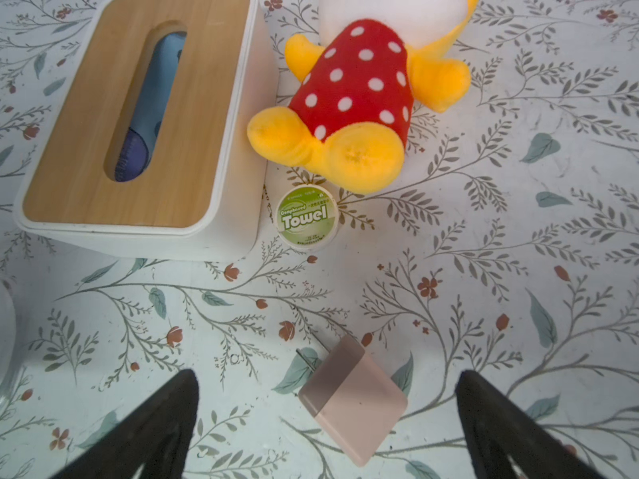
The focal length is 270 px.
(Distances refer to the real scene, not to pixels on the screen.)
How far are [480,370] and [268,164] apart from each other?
19.9 centimetres

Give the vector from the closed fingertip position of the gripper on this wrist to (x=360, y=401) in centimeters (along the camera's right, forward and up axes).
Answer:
(1.8, 4.5, -3.0)

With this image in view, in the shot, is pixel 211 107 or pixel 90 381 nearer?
pixel 211 107

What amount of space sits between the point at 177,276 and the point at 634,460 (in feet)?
0.960

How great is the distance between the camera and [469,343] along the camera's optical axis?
165 mm

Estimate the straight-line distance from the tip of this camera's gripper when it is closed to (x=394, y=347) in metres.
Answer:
0.087

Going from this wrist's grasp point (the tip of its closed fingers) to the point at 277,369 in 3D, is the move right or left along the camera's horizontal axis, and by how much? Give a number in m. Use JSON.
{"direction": "left", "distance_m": 0.030}

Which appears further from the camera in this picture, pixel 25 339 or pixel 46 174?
pixel 25 339

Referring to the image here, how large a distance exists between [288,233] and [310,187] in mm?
36

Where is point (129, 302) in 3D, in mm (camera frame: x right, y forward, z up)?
(-137, 199, -43)

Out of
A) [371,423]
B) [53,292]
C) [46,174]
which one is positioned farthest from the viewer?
[53,292]

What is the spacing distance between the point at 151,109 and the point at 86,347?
0.531ft

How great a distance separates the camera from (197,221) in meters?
0.143

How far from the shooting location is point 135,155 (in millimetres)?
178

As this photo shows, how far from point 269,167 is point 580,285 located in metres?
0.229

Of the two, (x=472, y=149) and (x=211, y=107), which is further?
(x=472, y=149)

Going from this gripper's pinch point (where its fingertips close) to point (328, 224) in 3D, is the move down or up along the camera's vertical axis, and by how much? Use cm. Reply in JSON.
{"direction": "up", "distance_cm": 5.9}

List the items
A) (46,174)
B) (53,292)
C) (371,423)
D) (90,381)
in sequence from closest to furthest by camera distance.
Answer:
1. (371,423)
2. (46,174)
3. (90,381)
4. (53,292)

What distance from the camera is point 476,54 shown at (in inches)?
8.87

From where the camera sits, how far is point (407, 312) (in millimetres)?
175

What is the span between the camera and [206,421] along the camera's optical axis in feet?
0.562

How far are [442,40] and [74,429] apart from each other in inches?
13.01

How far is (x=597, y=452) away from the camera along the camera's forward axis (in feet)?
0.468

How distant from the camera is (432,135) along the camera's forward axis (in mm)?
208

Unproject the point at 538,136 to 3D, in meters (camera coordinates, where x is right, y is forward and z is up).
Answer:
(0.168, 0.198, 0.073)

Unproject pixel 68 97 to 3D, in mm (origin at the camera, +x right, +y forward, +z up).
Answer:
(-165, 180, 87)

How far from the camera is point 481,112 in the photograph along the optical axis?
0.209m
